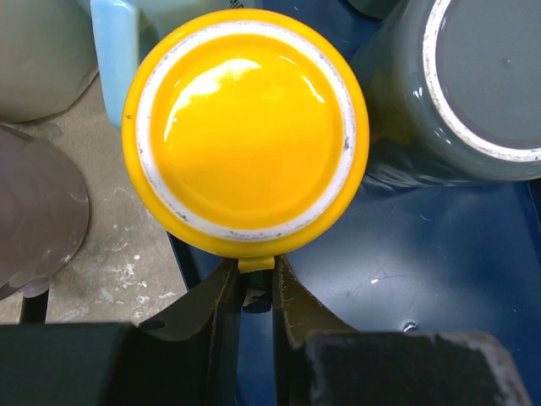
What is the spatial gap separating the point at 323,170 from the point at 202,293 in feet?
0.174

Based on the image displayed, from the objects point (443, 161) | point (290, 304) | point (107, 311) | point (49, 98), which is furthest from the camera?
point (107, 311)

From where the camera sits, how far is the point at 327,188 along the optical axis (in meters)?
0.105

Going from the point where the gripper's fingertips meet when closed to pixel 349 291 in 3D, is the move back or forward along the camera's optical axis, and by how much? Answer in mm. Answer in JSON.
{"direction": "forward", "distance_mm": 48}

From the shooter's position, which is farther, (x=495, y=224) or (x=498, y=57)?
(x=495, y=224)

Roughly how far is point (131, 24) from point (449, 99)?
0.105m

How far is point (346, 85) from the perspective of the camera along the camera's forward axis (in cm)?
10.5

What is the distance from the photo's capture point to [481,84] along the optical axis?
0.348 ft

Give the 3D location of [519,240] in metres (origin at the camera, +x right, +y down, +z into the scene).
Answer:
(0.150, 0.022, 0.201)

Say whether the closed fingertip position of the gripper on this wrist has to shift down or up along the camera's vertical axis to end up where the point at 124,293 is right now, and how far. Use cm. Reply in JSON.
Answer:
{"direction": "down", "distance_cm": 2.6}

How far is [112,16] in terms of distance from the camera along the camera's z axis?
10.2 cm

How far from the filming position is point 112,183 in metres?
0.185

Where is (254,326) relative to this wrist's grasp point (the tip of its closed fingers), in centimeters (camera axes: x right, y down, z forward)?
(-0.4, 4.7, 4.5)

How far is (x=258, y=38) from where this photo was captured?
4.00 inches

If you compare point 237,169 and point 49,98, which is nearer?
point 237,169

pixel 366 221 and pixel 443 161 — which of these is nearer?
pixel 443 161

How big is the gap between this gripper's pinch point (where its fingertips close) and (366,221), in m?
0.079

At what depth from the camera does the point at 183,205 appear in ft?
0.334

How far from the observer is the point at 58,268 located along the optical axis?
17.2 cm

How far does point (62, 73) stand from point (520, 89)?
0.187m

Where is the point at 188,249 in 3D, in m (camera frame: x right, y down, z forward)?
(-0.050, 0.025, 0.188)

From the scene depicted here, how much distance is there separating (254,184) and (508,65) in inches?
3.60

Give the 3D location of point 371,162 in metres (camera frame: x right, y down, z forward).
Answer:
(0.049, -0.022, 0.169)

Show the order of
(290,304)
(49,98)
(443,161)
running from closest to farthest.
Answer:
(290,304) < (443,161) < (49,98)

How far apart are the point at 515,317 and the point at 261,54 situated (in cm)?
21.7

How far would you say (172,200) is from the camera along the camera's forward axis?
101mm
